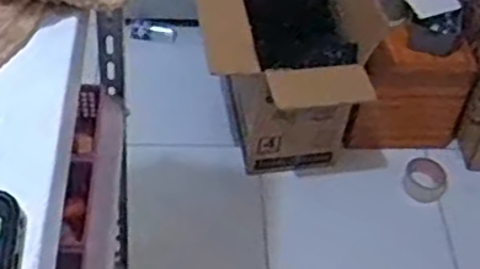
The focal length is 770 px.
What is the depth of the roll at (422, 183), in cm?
174.8
